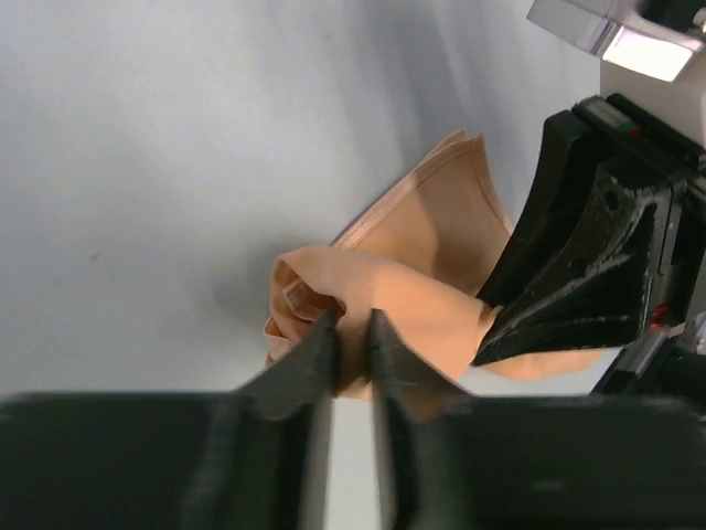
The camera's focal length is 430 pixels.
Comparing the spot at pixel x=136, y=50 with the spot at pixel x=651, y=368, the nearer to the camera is the spot at pixel x=136, y=50.
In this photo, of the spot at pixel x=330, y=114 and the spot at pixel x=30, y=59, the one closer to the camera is the spot at pixel x=30, y=59.
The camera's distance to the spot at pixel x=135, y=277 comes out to 13.7 cm.
